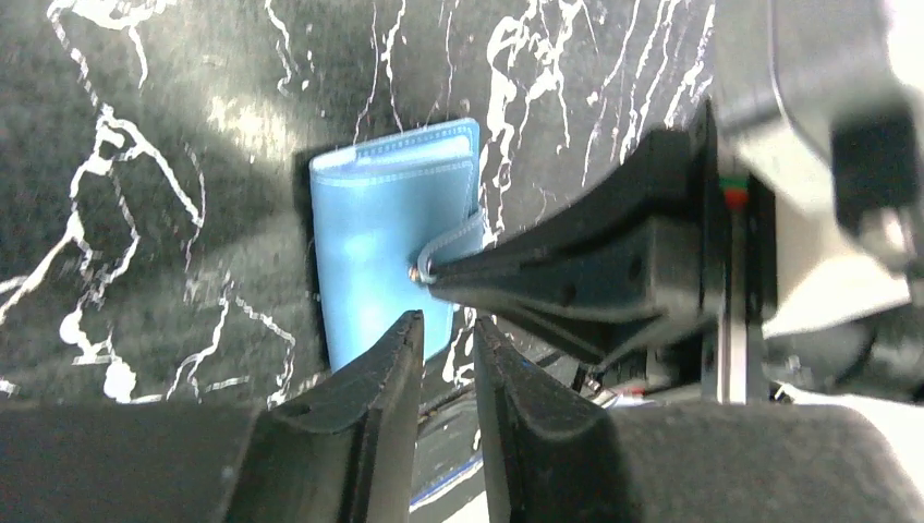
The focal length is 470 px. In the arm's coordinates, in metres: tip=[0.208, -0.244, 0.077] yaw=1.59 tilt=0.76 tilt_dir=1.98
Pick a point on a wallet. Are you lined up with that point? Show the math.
Wallet: pixel (399, 220)
Spot straight below the gripper: (356, 253)
Error right in the picture ≈ 0.020 m
Error up in the picture ≈ 0.007 m
Picture right, in the arm's axes = (cos(yaw), sin(yaw)) = (cos(1.59), sin(1.59)) = (-0.019, 1.000)
Picture up, in the arm's axes = (-sin(yaw), cos(yaw)) = (-1.000, -0.019)
Move = error right × picture right + error up × picture up = 0.020 × (-0.019, 1.000) + 0.007 × (-1.000, -0.019) = (-0.007, 0.020) m
Target = tip + move = (0.208, -0.244) + (-0.007, 0.020) = (0.201, -0.224) m
Length of the move = √((-0.007)² + 0.020²) = 0.021 m
Lined up (within 0.02 m)? 0.021 ≥ 0.02, so no
